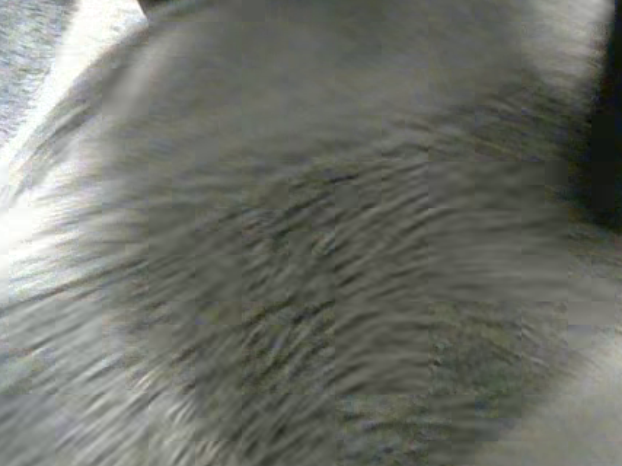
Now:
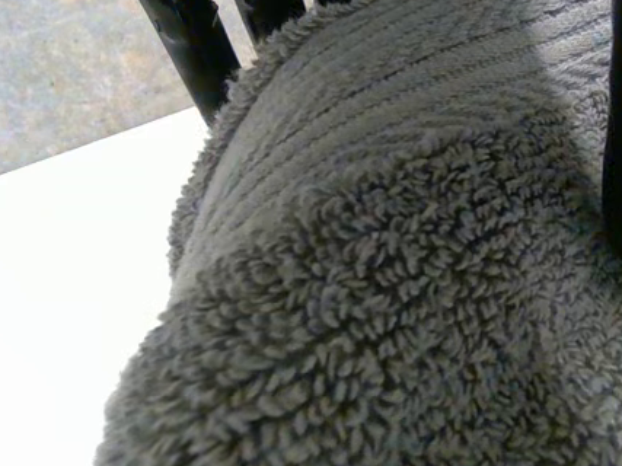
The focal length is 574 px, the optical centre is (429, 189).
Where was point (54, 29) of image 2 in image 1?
out of view
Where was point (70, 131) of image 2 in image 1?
out of view
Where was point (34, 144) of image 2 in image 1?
out of view
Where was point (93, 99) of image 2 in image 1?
out of view
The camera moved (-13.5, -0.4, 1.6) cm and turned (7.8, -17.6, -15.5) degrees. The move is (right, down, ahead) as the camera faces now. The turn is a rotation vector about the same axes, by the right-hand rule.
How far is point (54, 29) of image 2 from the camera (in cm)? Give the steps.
In image 1: out of view, so can't triangulate
Depth by eye: about 55.5 cm
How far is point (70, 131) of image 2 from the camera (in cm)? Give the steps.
In image 1: out of view, so can't triangulate
Depth by eye: about 58.7 cm
